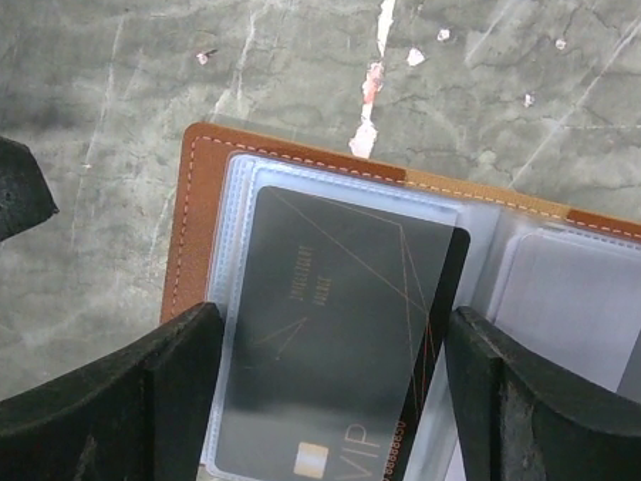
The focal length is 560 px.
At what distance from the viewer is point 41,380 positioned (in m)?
0.177

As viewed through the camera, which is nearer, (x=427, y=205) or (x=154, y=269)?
(x=427, y=205)

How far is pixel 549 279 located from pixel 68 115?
5.23 inches

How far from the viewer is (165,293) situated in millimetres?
163

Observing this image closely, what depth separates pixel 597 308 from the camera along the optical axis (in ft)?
0.446

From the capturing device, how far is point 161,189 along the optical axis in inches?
6.13

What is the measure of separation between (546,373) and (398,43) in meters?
0.088

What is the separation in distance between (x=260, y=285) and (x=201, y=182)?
3.2cm

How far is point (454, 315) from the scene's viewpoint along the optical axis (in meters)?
0.135

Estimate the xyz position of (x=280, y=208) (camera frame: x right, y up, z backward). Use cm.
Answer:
(-1.0, 0.8, -13.8)

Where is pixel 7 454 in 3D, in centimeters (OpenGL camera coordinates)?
(-3.4, -2.3, -6.2)

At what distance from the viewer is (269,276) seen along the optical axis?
0.144 meters

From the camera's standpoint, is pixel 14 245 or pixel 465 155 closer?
pixel 465 155

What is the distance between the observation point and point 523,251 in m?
0.137

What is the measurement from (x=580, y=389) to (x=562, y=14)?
9.4 cm

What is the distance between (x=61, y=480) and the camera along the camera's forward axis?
2.83 inches

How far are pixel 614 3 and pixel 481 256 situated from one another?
2.72 inches

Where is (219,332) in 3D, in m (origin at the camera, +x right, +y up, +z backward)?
(-0.027, -0.025, -0.151)

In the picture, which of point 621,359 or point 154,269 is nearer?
point 621,359

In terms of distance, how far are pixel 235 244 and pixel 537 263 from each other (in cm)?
7.7

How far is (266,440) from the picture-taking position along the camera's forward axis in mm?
157
